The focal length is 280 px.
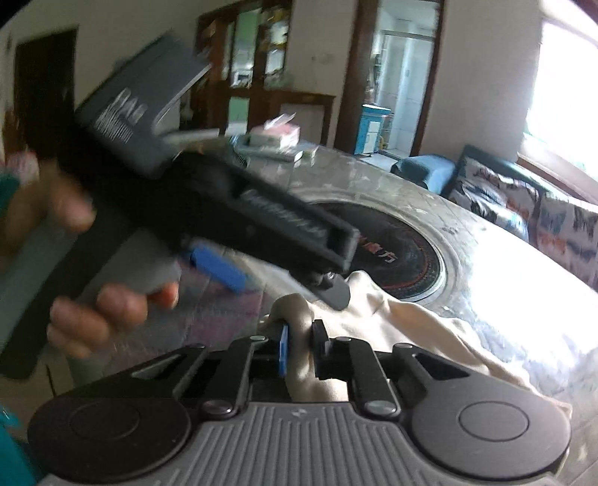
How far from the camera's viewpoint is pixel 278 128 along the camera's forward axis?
2.077 ft

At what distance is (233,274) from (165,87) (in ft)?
0.524

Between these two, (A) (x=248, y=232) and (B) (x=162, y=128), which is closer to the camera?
(A) (x=248, y=232)

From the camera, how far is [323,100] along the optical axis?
2.290m

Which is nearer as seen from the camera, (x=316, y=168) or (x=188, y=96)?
(x=316, y=168)

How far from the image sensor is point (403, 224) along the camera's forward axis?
0.422 m

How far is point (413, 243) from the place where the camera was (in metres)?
0.377

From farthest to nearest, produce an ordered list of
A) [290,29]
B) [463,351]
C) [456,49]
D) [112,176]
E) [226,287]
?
[290,29], [456,49], [226,287], [463,351], [112,176]

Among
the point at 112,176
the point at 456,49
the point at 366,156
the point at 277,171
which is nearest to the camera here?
the point at 112,176

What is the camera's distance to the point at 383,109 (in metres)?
2.906

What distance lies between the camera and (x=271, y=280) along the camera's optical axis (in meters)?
0.276

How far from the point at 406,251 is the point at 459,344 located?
0.182m

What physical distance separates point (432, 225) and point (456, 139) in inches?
71.40

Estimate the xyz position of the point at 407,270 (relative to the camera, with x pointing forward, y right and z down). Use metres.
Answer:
(0.319, 0.132, 0.015)

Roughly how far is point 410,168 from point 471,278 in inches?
46.06

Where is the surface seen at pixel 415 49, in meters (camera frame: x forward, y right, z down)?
(3.052, 1.782, -3.174)

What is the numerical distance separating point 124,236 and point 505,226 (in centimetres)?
175.1

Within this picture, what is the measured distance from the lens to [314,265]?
109mm

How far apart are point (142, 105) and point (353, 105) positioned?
2693mm

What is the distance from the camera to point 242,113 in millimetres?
3460

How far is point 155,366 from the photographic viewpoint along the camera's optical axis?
71mm

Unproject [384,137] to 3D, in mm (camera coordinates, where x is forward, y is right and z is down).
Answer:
(3809, 1301, -1852)

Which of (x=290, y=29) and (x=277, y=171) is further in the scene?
(x=290, y=29)
